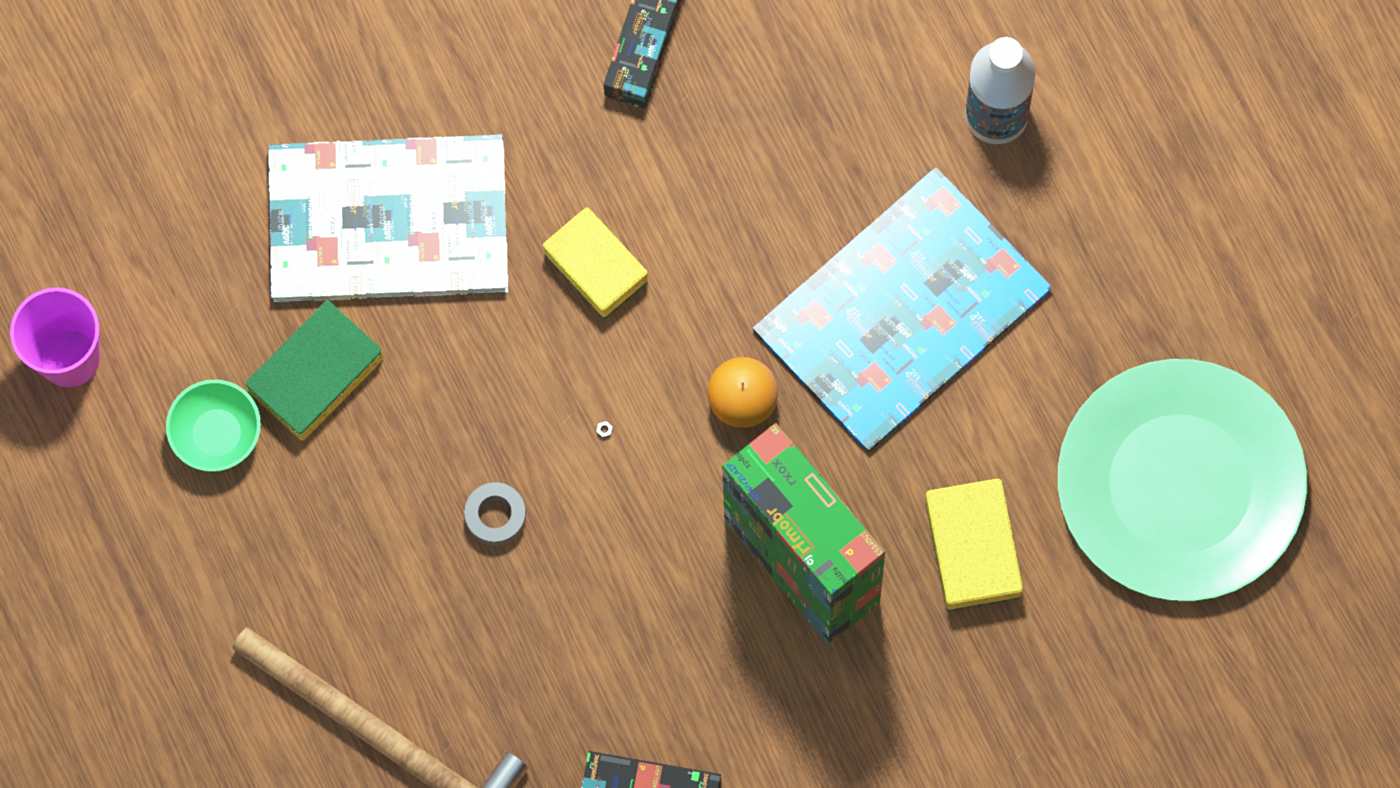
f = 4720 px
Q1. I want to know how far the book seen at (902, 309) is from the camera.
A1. Roughly 453 centimeters from the viewpoint.

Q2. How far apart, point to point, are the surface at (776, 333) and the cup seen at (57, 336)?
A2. About 69 centimeters.

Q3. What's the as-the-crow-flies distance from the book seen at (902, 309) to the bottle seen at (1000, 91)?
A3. About 24 centimeters, straight-line.

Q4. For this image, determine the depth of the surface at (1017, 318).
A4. Looks like 453 centimeters.

